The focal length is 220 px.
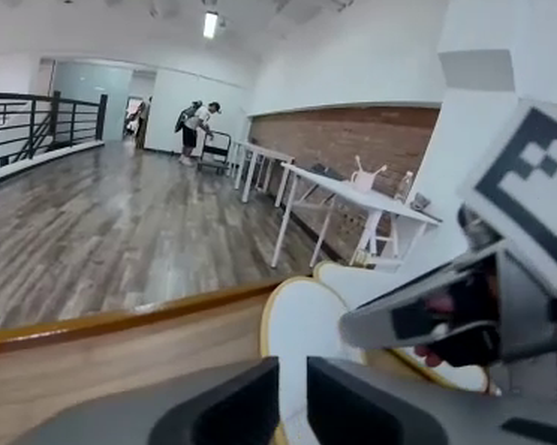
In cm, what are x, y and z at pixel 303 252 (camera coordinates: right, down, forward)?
(22.9, 27.8, 207.4)

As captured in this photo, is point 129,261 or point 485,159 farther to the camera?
point 129,261

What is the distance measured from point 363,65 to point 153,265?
2351 mm

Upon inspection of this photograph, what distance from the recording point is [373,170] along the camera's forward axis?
175.8 centimetres

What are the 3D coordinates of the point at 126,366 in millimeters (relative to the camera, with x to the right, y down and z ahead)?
(-127, 114, 145)

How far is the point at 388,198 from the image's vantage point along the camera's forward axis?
1216 millimetres

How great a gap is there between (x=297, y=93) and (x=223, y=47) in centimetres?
290.1

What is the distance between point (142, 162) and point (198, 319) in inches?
184.54

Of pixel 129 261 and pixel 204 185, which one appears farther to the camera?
pixel 204 185

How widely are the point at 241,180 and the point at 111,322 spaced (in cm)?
427.8

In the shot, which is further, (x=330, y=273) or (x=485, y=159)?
(x=330, y=273)

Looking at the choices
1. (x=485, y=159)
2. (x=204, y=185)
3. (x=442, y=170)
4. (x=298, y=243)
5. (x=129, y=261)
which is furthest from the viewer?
(x=204, y=185)

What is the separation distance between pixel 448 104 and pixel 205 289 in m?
1.739

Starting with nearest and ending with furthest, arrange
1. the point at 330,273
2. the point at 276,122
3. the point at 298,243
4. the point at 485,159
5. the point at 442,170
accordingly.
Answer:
the point at 485,159, the point at 330,273, the point at 442,170, the point at 298,243, the point at 276,122

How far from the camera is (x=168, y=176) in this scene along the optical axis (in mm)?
3464

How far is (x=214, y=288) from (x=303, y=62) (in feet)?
10.972

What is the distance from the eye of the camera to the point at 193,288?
1225 millimetres

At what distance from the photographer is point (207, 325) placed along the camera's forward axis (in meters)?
0.208

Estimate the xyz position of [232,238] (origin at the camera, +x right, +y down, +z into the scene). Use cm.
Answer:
(-40.4, 14.2, 197.5)

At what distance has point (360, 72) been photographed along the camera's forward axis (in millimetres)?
1826

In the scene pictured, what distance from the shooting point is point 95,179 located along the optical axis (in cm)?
251.1

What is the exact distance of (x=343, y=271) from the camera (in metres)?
0.312

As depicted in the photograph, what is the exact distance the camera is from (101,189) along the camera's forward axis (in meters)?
2.238
